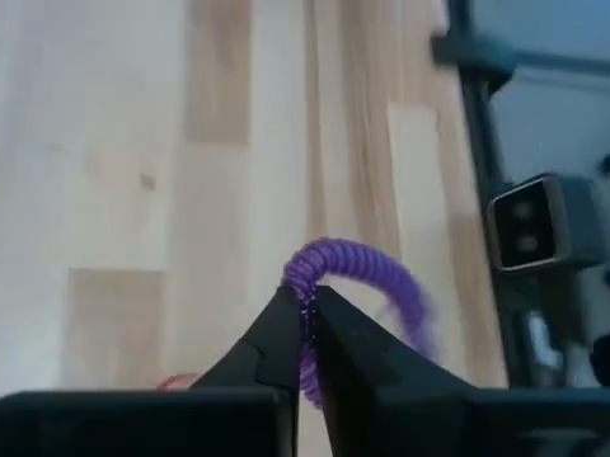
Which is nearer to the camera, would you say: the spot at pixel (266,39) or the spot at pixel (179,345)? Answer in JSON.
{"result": "spot at pixel (179,345)"}
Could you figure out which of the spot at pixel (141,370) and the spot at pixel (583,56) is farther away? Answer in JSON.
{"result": "spot at pixel (583,56)"}
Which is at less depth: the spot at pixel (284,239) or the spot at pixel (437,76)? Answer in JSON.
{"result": "spot at pixel (284,239)"}
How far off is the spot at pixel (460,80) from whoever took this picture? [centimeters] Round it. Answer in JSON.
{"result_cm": 29}
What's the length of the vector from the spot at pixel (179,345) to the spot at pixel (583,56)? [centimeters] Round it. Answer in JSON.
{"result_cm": 178}
